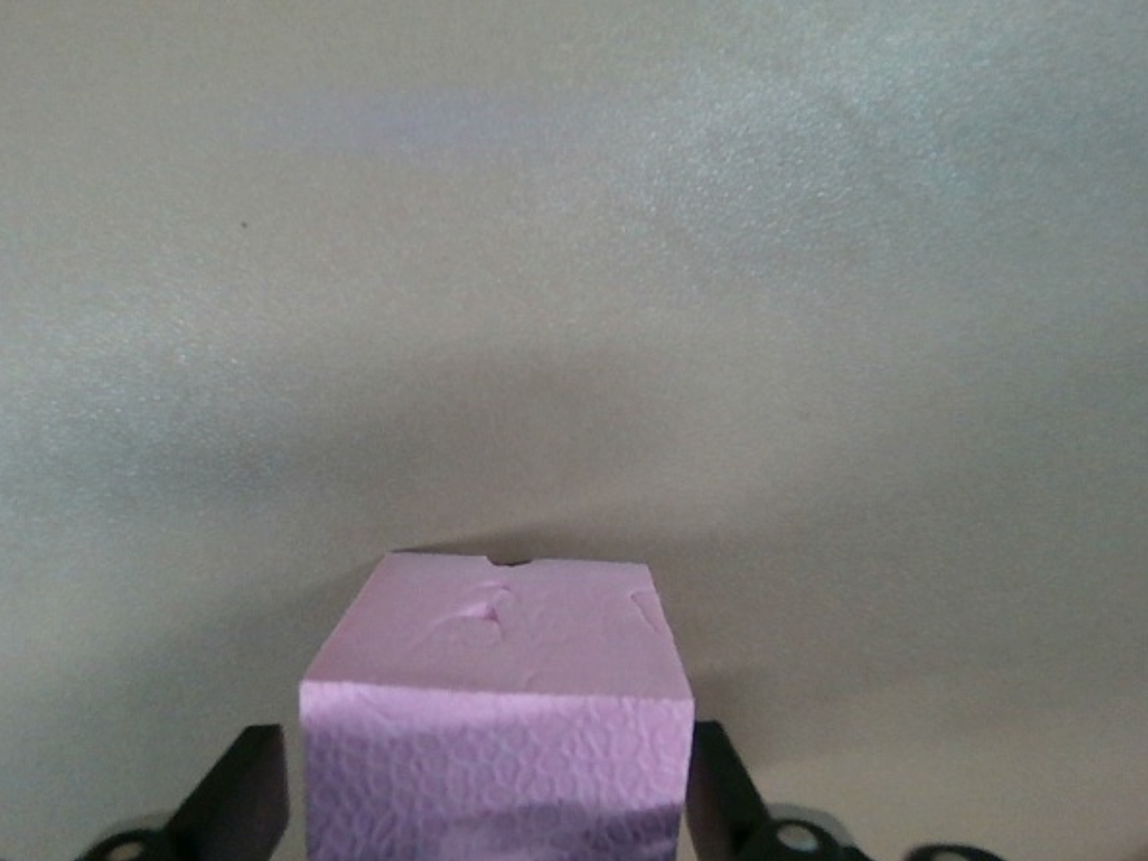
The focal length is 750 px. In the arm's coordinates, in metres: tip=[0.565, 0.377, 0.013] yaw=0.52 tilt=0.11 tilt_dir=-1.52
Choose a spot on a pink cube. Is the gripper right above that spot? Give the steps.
Pink cube: at (496, 763)
Going straight down, the gripper lands at: (485, 738)
Gap right in the image ~ 0.006 m
Gap up in the image ~ 0.025 m, after correcting for the viewing angle (in raw pixels, the point is below the landing spot)
Image right, in the arm's axes = (cos(yaw), sin(yaw)) = (cos(0.52), sin(0.52)) = (0.868, 0.497)
Image up, in the arm's axes = (-sin(yaw), cos(yaw)) = (-0.497, 0.868)
Move = gap right * image right + gap up * image up = 0.006 * (0.868, 0.497) + 0.025 * (-0.497, 0.868) = (-0.007, 0.025) m
New position = tip + move = (0.565, 0.377) + (-0.007, 0.025) = (0.558, 0.402) m
Distance to move = sqrt((-0.007)**2 + 0.025**2) = 0.026 m
Lined up (within 0.02 m)? 0.026 >= 0.02, so no
